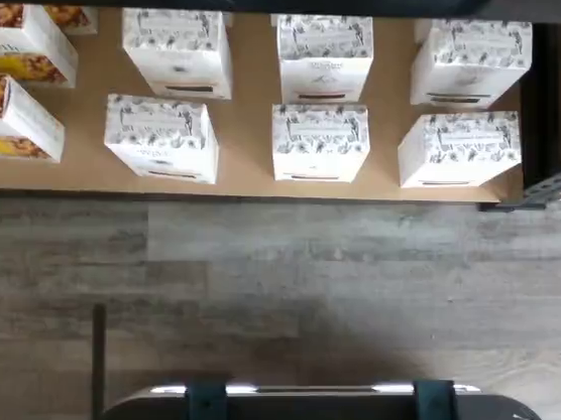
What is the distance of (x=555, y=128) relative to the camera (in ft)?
2.91

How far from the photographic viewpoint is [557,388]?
0.96 meters

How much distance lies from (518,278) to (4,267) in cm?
83.0

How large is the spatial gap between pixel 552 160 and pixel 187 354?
0.63 meters

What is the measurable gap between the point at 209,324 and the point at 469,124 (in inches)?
19.87

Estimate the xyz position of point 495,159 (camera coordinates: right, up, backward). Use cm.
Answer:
(27.0, 6.3, -76.0)

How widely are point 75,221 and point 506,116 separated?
2.221 ft

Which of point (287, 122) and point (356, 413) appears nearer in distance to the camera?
point (356, 413)

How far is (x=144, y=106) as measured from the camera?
30.22 inches

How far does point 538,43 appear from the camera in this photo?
0.95m

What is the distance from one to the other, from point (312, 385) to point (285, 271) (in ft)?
0.61

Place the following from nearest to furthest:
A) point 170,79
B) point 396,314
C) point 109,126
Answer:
1. point 109,126
2. point 170,79
3. point 396,314

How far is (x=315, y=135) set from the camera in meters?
0.76

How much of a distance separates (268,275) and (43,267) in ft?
1.18

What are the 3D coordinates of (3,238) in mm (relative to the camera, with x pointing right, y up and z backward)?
(-446, -46, -1001)

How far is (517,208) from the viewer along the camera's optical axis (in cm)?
99.6

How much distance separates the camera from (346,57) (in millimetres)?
788

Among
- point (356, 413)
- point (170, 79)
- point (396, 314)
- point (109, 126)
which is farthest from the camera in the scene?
point (396, 314)

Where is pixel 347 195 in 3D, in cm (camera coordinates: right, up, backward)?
(10.4, 2.2, -94.0)

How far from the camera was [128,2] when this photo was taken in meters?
0.36

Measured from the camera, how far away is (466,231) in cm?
99.9

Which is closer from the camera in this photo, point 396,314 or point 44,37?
point 44,37

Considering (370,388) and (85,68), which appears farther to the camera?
(85,68)
